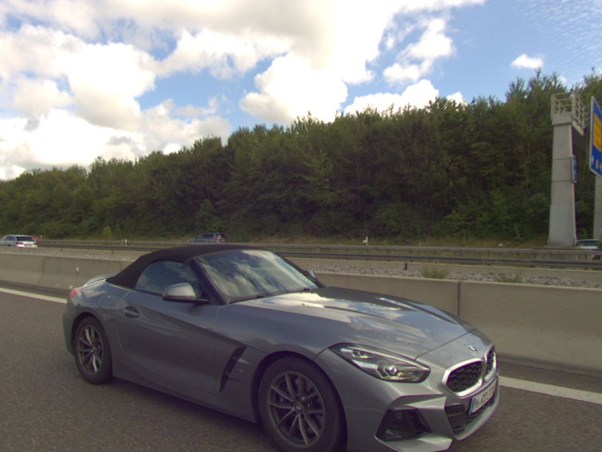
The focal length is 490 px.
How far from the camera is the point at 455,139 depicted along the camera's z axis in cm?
5219

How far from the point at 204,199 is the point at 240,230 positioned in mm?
11706

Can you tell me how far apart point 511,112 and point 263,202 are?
2911 centimetres

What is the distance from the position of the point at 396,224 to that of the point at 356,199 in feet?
19.9

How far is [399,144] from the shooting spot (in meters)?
52.0

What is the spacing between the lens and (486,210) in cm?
4902

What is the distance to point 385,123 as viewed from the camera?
56.4m

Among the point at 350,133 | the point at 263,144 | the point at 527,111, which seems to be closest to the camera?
the point at 527,111

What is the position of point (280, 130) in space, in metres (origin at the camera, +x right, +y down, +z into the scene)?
(-2.72, -12.03, 64.30)

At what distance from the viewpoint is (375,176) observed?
5444 centimetres

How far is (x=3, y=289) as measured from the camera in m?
11.6

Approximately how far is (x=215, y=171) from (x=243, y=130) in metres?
8.89

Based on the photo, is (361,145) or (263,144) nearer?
(361,145)

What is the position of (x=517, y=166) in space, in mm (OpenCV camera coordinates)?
(20339, -5539, 49017)

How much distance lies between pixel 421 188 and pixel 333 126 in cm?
1437

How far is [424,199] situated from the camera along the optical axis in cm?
5266

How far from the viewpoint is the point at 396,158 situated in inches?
2042

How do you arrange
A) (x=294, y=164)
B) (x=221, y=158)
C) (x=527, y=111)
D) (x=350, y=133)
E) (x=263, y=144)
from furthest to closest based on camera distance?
(x=221, y=158) > (x=263, y=144) > (x=294, y=164) > (x=350, y=133) > (x=527, y=111)

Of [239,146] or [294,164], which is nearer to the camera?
[294,164]

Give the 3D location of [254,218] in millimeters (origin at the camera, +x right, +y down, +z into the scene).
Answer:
(-6083, -935, 64429)

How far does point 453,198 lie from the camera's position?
49.7 meters

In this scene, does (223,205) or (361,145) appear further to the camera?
(223,205)

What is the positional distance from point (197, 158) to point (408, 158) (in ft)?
112
